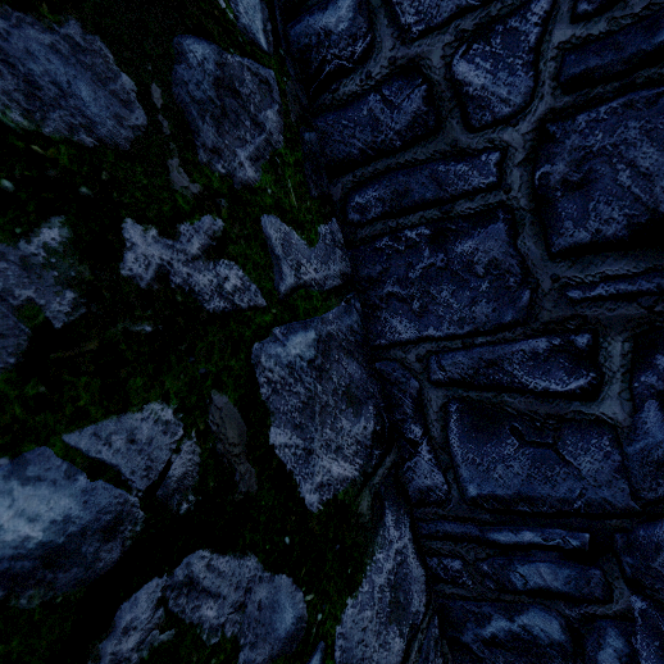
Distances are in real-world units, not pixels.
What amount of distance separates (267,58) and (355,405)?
1.55 metres

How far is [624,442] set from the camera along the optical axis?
1599 mm

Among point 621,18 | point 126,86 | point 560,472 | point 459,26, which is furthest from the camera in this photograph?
point 560,472

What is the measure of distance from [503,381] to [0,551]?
1679mm

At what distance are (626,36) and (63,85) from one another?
1.71 metres

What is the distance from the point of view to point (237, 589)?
46.0 inches

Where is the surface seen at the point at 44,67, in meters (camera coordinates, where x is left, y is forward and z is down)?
(0.66, 0.92, -0.61)

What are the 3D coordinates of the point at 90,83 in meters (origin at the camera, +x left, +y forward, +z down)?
(0.61, 1.01, -0.63)

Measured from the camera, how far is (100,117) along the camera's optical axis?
1018mm

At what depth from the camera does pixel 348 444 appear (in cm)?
174

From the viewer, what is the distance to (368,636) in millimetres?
1652

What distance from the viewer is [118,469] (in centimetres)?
94

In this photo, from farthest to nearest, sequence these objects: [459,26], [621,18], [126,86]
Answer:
[459,26]
[621,18]
[126,86]

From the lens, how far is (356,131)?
183 cm

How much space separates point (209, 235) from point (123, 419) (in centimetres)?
59

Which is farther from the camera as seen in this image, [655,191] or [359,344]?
[359,344]

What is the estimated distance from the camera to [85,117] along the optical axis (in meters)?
0.98

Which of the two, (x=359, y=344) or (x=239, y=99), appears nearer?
(x=239, y=99)

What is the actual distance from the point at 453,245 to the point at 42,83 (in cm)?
146

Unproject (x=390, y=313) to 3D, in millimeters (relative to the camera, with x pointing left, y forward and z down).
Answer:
(-282, 1961, -94)

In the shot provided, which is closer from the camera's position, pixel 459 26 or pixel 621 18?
pixel 621 18

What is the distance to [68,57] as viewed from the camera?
0.97 meters

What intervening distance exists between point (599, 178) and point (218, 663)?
189 centimetres
